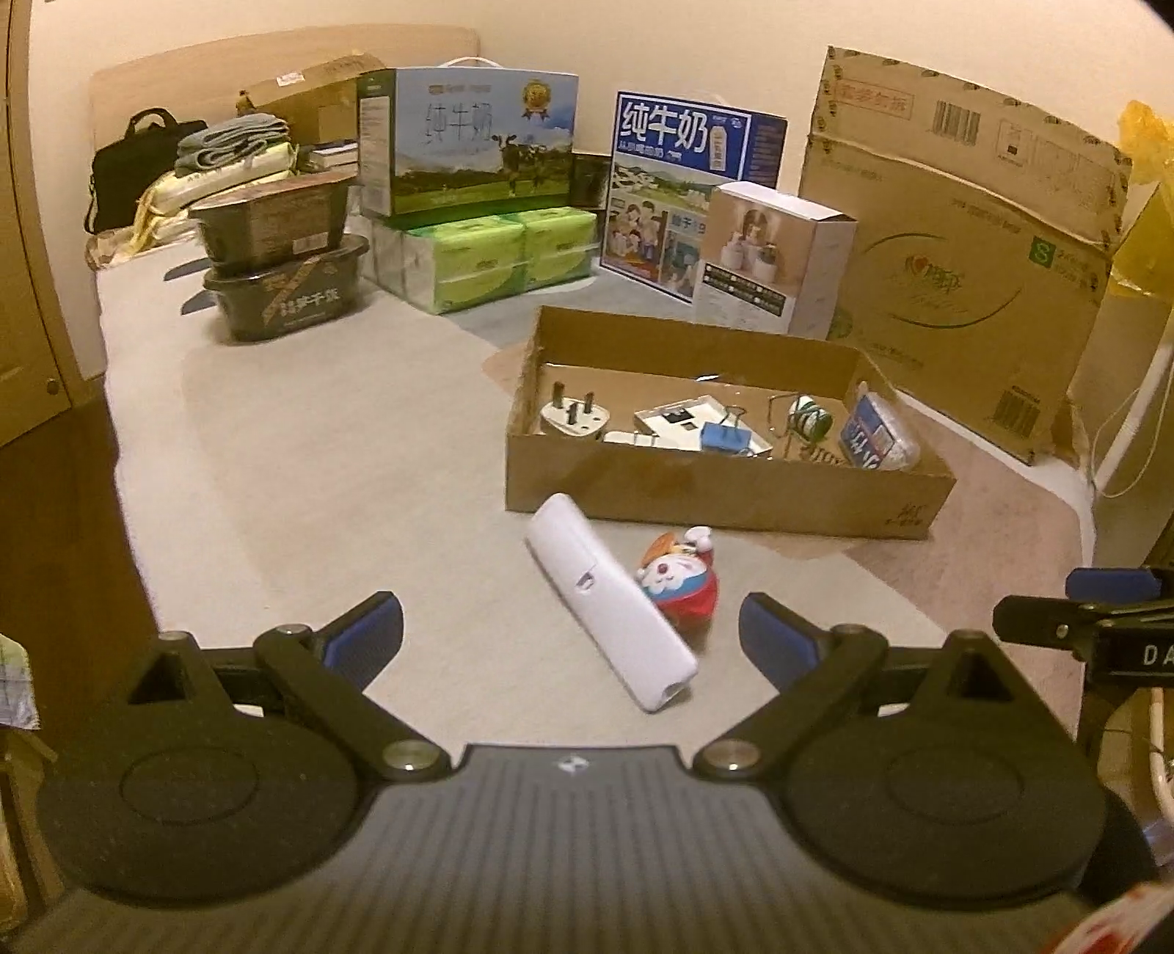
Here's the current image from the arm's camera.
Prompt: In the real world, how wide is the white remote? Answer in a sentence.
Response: I'd estimate 40mm.

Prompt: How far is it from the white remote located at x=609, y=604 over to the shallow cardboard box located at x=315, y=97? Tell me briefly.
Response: Around 1447mm.

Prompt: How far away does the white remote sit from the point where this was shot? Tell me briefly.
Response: Looks like 291mm.

